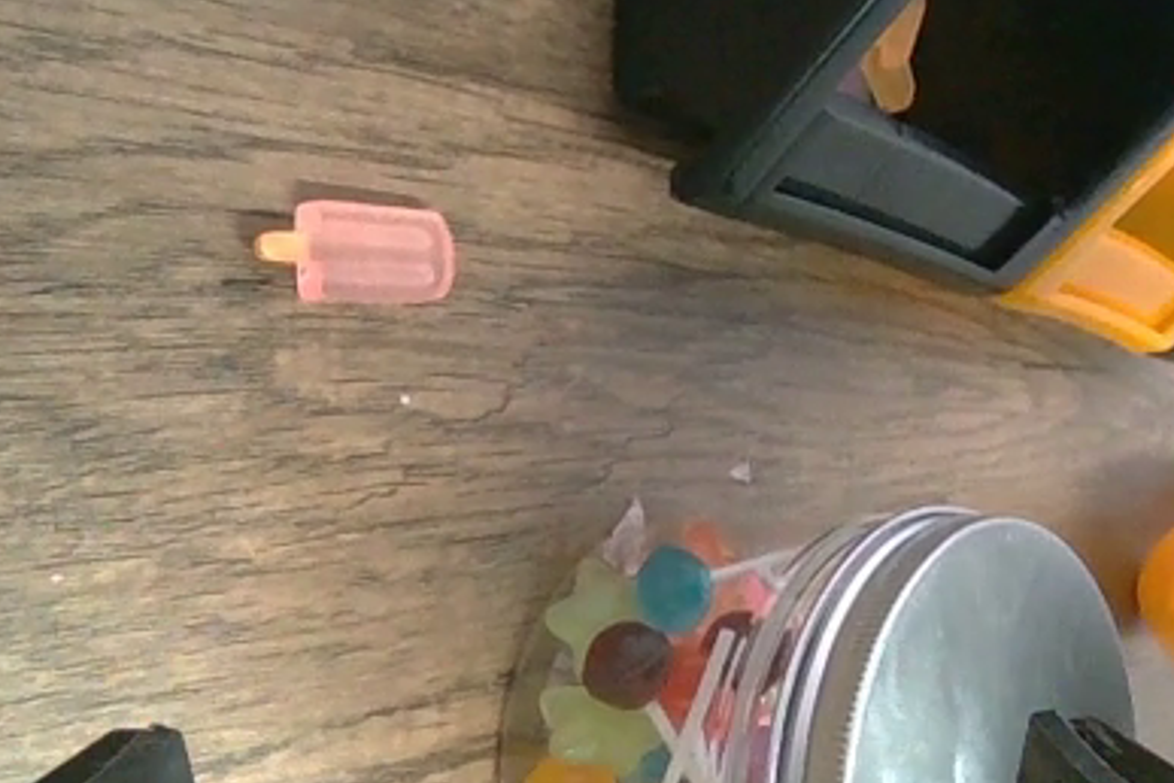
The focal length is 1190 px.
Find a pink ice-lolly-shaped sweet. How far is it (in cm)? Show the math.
Pixel: (356, 253)
Opposite edges: (354, 204), (354, 301)
Span in pixels = 301 - 204 = 97 px
Real span ≈ 1.5 cm
Distance from the camera = focal length × real span / span in pixels = 1190 × 1.5 / 97 = 18.4 cm
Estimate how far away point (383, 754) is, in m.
0.183
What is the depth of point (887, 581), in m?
0.167
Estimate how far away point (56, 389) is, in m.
0.148
